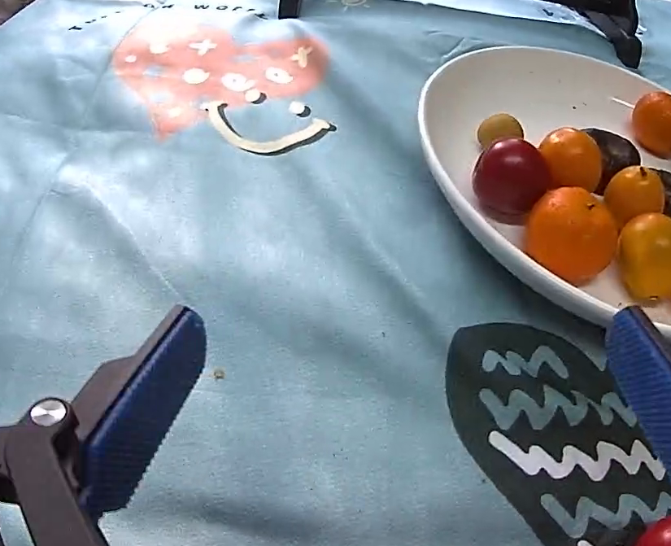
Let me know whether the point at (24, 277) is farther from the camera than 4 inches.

Yep

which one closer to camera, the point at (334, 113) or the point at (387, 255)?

point at (387, 255)

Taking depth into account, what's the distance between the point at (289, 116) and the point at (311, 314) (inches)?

6

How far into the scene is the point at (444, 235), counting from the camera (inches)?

9

